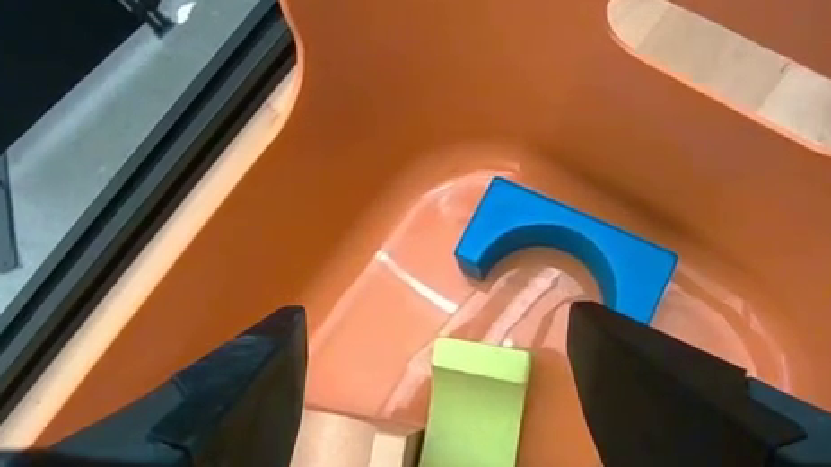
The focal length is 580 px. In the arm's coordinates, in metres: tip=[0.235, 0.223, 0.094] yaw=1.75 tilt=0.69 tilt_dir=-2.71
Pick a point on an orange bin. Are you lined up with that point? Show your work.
Orange bin: pixel (523, 108)
Where the gripper would land if it went straight down: (462, 370)
Offset right in the image ≈ 0.023 m
Offset up in the image ≈ 0.079 m
Image right, in the arm's axes = (cos(yaw), sin(yaw)) = (cos(1.75), sin(1.75)) = (-0.178, 0.984)
Image up, in the arm's axes = (-sin(yaw), cos(yaw)) = (-0.984, -0.178)
Move = offset right · image right + offset up · image up = 0.023 · (-0.178, 0.984) + 0.079 · (-0.984, -0.178) = (-0.082, 0.009) m
Target = tip + move = (0.235, 0.223) + (-0.082, 0.009) = (0.153, 0.232) m
Distance to move = √((-0.082)² + 0.009²) = 0.082 m
Lined up (within 0.02 m)? 0.082 ≥ 0.02, so no
